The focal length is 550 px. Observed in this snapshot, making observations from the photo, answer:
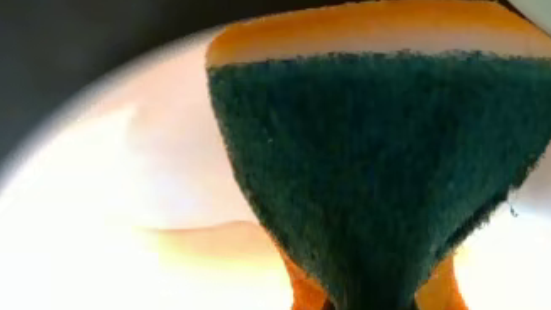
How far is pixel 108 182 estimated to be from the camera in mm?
152

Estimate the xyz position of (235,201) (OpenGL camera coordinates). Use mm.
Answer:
(-10, -12, -152)

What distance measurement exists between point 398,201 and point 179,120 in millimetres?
83

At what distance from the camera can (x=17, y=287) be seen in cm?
16.4

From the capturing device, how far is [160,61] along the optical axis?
13.9 centimetres

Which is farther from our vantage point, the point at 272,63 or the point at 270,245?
the point at 270,245

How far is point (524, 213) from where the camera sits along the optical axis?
0.489 ft

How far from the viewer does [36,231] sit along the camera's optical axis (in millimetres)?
158

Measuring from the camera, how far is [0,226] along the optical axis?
15.8cm

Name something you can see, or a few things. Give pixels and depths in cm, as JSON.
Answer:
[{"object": "sponge", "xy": [391, 160], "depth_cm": 7.2}]

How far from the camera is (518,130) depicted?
0.07m

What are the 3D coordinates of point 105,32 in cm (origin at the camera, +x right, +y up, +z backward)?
(-4.0, 3.0, -13.9)

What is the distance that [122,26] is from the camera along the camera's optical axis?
138 mm

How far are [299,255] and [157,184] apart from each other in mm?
79

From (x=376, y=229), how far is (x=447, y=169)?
1.3 cm

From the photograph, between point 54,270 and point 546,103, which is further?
point 54,270

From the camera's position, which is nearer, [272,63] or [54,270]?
[272,63]

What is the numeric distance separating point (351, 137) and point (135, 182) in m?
0.09
